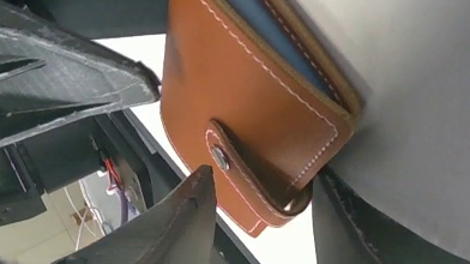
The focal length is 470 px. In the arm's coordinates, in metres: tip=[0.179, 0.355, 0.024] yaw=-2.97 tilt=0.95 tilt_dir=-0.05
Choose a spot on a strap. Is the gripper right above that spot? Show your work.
Strap: at (240, 175)
Spot straight below the gripper: (264, 173)
Error right in the picture ≈ -0.001 m
Error up in the picture ≈ 0.003 m
Picture right, in the arm's axes = (cos(yaw), sin(yaw)) = (cos(-2.97), sin(-2.97)) = (-0.985, -0.171)
Picture up, in the arm's axes = (-sin(yaw), cos(yaw)) = (0.171, -0.985)
Move = error right · picture right + error up · picture up = -0.001 · (-0.985, -0.171) + 0.003 · (0.171, -0.985) = (0.001, -0.003) m
New position = tip + move = (0.179, 0.355) + (0.001, -0.003) = (0.180, 0.352) m
Length of the move = √(0.001² + (-0.003)²) = 0.003 m
Lined up (within 0.02 m)? 0.003 < 0.02, so yes
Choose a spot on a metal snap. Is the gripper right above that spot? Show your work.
Metal snap: at (221, 156)
Spot straight below the gripper: (264, 173)
Error right in the picture ≈ -0.010 m
Error up in the picture ≈ 0.005 m
Picture right, in the arm's axes = (cos(yaw), sin(yaw)) = (cos(-2.97), sin(-2.97)) = (-0.985, -0.171)
Picture up, in the arm's axes = (-sin(yaw), cos(yaw)) = (0.171, -0.985)
Move = error right · picture right + error up · picture up = -0.010 · (-0.985, -0.171) + 0.005 · (0.171, -0.985) = (0.011, -0.003) m
New position = tip + move = (0.179, 0.355) + (0.011, -0.003) = (0.190, 0.352) m
Length of the move = √(0.011² + (-0.003)²) = 0.011 m
Lined up (within 0.02 m)? 0.011 < 0.02, so yes
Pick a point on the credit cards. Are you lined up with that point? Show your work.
Credit cards: at (253, 6)
Spot straight below the gripper: (264, 173)
Error right in the picture ≈ -0.012 m
Error up in the picture ≈ 0.051 m
Picture right, in the arm's axes = (cos(yaw), sin(yaw)) = (cos(-2.97), sin(-2.97)) = (-0.985, -0.171)
Picture up, in the arm's axes = (-sin(yaw), cos(yaw)) = (0.171, -0.985)
Move = error right · picture right + error up · picture up = -0.012 · (-0.985, -0.171) + 0.051 · (0.171, -0.985) = (0.021, -0.048) m
New position = tip + move = (0.179, 0.355) + (0.021, -0.048) = (0.200, 0.307) m
Length of the move = √(0.021² + (-0.048)²) = 0.052 m
Lined up (within 0.02 m)? 0.052 ≥ 0.02, so no
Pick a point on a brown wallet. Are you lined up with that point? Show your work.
Brown wallet: at (232, 83)
Spot straight below the gripper: (264, 173)
Error right in the picture ≈ -0.009 m
Error up in the picture ≈ 0.033 m
Picture right, in the arm's axes = (cos(yaw), sin(yaw)) = (cos(-2.97), sin(-2.97)) = (-0.985, -0.171)
Picture up, in the arm's axes = (-sin(yaw), cos(yaw)) = (0.171, -0.985)
Move = error right · picture right + error up · picture up = -0.009 · (-0.985, -0.171) + 0.033 · (0.171, -0.985) = (0.015, -0.031) m
New position = tip + move = (0.179, 0.355) + (0.015, -0.031) = (0.194, 0.324) m
Length of the move = √(0.015² + (-0.031)²) = 0.034 m
Lined up (within 0.02 m)? 0.034 ≥ 0.02, so no
